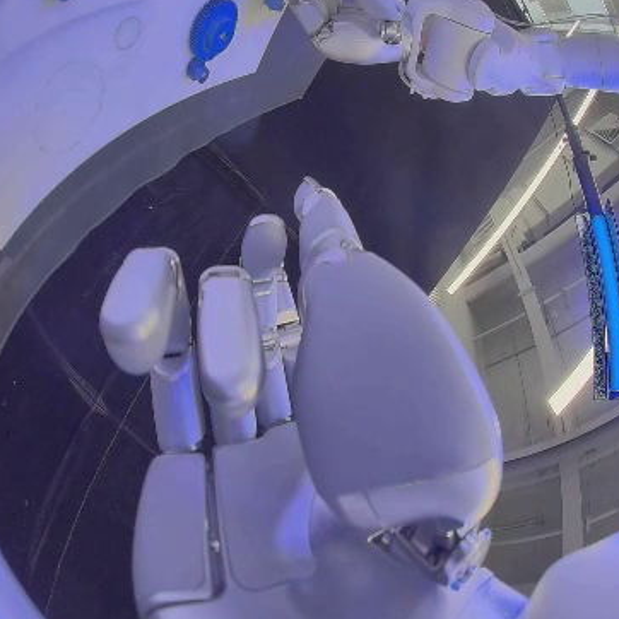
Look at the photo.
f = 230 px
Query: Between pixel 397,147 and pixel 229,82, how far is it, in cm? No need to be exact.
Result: 95 cm
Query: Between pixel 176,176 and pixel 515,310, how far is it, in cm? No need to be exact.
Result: 340 cm
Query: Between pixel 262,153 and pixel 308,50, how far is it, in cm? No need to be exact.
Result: 64 cm
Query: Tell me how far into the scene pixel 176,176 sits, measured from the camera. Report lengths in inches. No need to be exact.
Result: 29 in
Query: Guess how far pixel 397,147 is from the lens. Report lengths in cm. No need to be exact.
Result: 96 cm
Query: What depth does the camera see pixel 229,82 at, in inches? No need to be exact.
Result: 11 in
